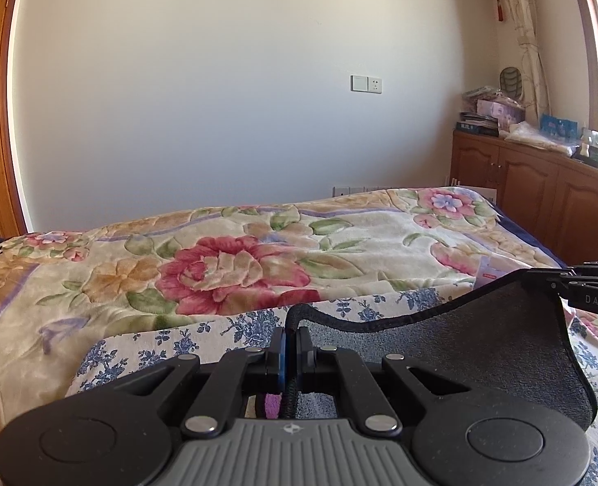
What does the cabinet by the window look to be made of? Reddish-brown wood
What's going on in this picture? A black gripper is holding up a dark grey piece of fabric with black edging over a bed with flowery bedding, in a room with a plain pale wall.
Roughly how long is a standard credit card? About 8.6 cm
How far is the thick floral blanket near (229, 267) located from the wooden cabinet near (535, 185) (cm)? About 130.5cm.
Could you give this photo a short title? Gripper at work in a bedroom
